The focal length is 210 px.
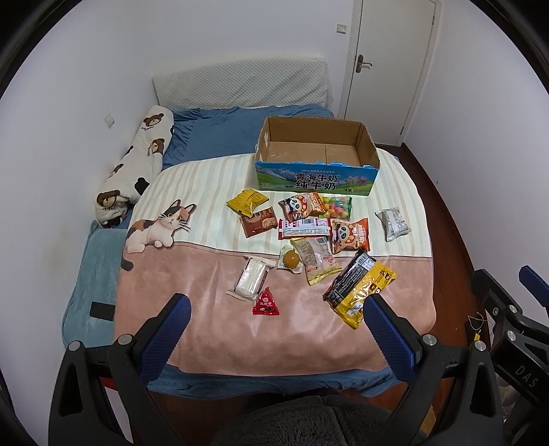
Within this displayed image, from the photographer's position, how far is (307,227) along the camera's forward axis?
0.530 meters

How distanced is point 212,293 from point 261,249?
16.3cm

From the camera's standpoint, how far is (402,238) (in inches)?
19.75

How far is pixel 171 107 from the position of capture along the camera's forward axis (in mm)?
1496

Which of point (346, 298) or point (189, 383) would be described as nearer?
point (346, 298)

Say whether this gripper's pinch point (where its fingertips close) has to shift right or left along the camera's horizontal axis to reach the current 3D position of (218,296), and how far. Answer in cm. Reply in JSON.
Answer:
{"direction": "left", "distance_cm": 13.1}

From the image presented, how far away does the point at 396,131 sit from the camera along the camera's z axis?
1.906 metres

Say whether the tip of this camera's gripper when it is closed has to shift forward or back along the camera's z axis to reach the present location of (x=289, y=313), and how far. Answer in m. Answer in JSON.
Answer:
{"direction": "forward", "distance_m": 0.320}

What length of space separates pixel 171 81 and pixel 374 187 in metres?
1.813

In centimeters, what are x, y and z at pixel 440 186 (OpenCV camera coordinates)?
(164.1, -46.7, 156.1)

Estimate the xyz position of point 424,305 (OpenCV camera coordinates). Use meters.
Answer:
(0.394, 0.190, 0.426)

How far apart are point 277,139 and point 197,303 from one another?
0.589m

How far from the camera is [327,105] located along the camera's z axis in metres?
1.650

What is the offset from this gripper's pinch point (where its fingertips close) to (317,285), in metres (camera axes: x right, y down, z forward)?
(0.102, 0.087, 0.351)

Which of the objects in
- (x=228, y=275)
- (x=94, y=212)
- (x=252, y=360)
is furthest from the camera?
(x=94, y=212)

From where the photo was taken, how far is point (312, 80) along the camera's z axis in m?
1.413

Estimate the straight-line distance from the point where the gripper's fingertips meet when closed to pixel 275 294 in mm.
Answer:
358

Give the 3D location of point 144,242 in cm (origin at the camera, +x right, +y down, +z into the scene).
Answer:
(-36.5, 2.3, 51.1)

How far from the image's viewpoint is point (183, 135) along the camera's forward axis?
135.5 cm

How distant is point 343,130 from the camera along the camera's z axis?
2.084ft

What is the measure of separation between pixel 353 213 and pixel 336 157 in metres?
0.233

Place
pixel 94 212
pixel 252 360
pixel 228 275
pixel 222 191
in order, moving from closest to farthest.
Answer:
pixel 252 360
pixel 228 275
pixel 222 191
pixel 94 212

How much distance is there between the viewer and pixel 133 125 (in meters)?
1.139

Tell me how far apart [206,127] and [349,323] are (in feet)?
5.135

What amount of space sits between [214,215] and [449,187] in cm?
203.6

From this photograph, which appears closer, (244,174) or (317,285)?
(317,285)

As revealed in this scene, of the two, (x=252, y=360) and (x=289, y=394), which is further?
(x=289, y=394)
